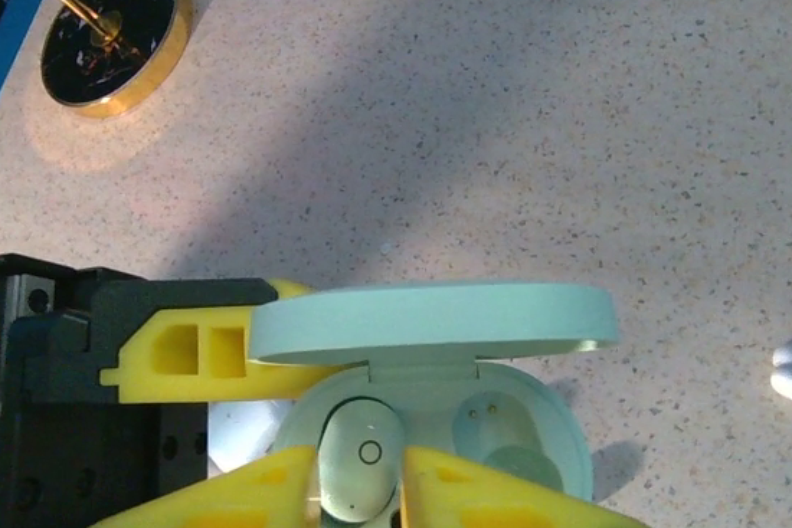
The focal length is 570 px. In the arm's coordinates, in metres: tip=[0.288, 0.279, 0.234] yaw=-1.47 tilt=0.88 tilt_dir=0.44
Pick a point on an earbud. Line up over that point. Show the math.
Earbud: pixel (360, 448)
Going straight down, the gripper lands at: (378, 475)
Offset right in the image ≈ -0.003 m
Offset up in the image ≈ 0.004 m
Image right, in the arm's axes = (cos(yaw), sin(yaw)) = (cos(-1.47), sin(-1.47)) = (0.101, -0.995)
Image up, in the arm's axes = (-sin(yaw), cos(yaw)) = (0.995, 0.101)
Move = offset right × image right + offset up × image up = -0.003 × (0.101, -0.995) + 0.004 × (0.995, 0.101) = (0.004, 0.003) m
Target = tip + move = (0.288, 0.279) + (0.004, 0.003) = (0.292, 0.282) m
Distance to move = √(0.004² + 0.003²) = 0.005 m
Lined up before the move (within 0.02 m)? 0.005 < 0.02, so yes
